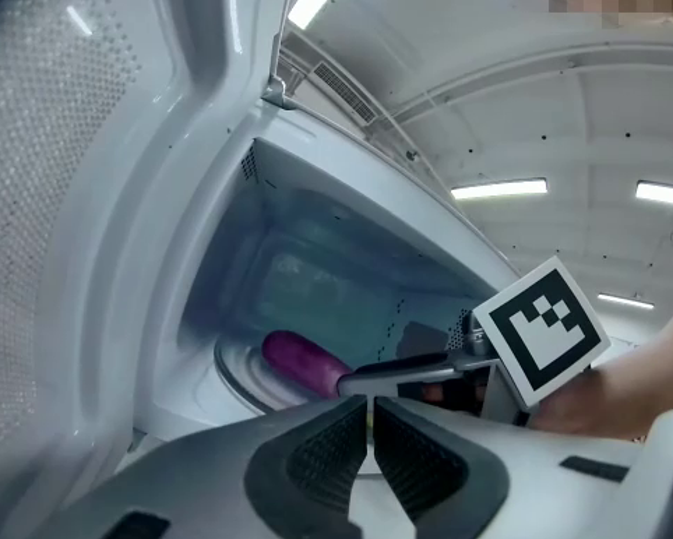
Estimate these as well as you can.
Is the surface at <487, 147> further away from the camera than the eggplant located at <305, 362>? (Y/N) Y
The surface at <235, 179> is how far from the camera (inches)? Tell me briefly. It's about 5.1 inches away.
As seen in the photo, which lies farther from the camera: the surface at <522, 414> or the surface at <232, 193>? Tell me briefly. The surface at <232, 193> is more distant.
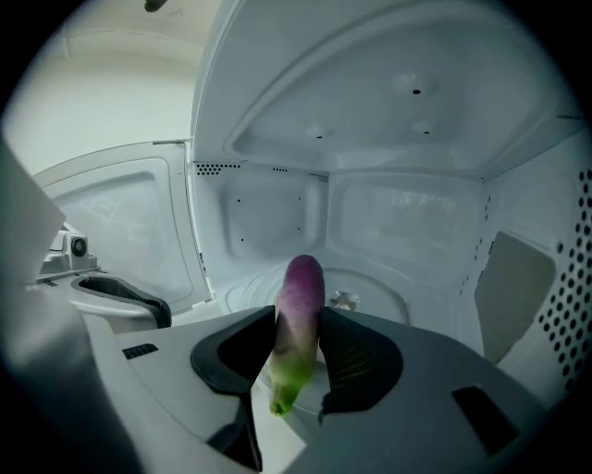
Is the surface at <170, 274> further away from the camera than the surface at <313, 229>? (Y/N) N
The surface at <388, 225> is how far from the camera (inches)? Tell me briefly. It's about 9.0 inches away.
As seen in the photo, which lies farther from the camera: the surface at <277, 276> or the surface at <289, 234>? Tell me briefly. The surface at <289, 234> is more distant.
